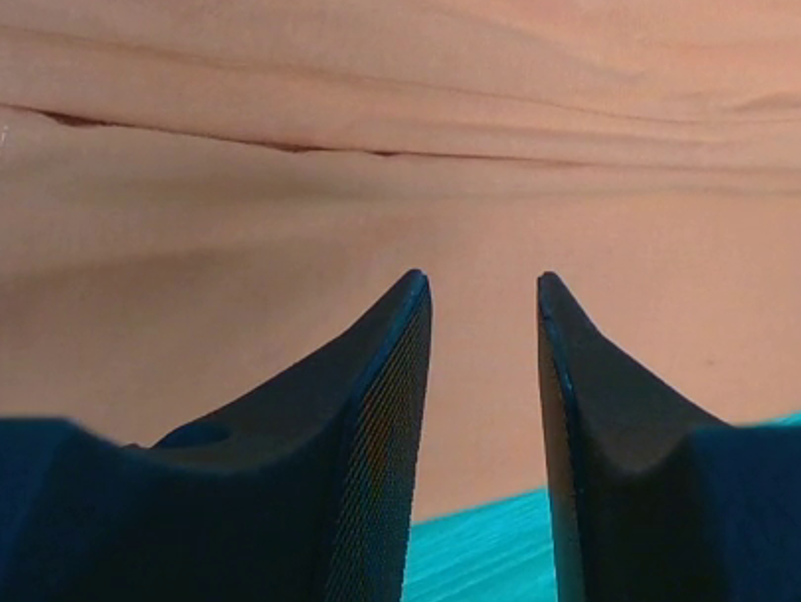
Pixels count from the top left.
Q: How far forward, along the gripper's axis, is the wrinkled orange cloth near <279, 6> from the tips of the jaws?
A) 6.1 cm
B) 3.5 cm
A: A) 6.1 cm
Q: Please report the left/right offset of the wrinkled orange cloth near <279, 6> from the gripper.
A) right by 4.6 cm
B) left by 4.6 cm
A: B) left by 4.6 cm
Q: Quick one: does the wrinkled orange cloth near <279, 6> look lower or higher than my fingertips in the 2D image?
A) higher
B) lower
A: A) higher
